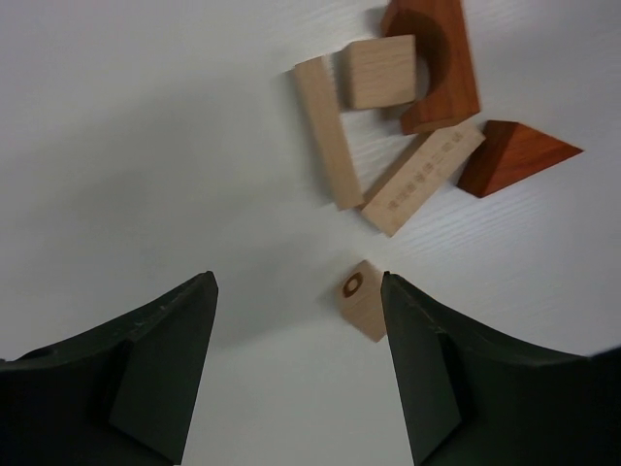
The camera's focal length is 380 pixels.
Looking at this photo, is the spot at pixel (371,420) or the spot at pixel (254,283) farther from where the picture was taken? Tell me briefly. Looks like the spot at pixel (371,420).
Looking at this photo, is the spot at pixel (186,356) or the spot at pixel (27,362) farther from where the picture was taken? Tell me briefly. Looks like the spot at pixel (186,356).
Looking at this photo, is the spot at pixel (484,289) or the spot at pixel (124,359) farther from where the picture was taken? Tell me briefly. Looks like the spot at pixel (484,289).
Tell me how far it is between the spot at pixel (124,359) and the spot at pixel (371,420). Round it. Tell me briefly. ~24 cm
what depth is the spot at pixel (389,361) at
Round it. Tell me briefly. Depth: 26 cm.
